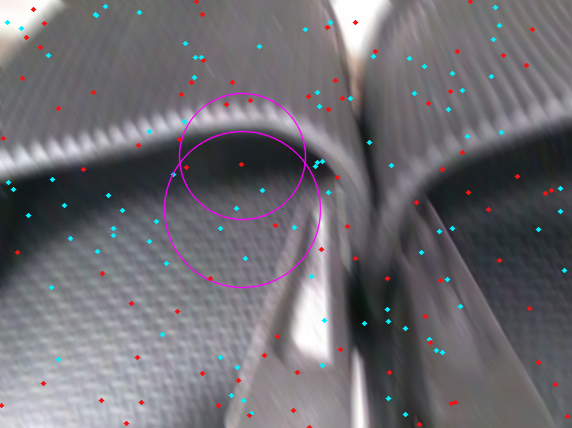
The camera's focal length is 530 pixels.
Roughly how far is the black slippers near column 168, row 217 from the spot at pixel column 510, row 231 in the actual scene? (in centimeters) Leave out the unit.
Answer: 14.1
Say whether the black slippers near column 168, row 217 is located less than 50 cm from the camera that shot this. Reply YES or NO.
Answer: YES
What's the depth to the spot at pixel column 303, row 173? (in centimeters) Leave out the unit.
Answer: 22.7
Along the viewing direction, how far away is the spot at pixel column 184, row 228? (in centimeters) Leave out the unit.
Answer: 22.4
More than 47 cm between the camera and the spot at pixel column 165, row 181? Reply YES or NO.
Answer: NO
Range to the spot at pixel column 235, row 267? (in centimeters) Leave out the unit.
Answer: 21.8
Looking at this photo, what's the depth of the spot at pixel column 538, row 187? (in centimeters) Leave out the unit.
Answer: 21.6
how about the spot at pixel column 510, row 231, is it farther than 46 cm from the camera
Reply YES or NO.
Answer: NO
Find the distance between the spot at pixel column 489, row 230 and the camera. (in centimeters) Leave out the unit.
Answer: 21.3
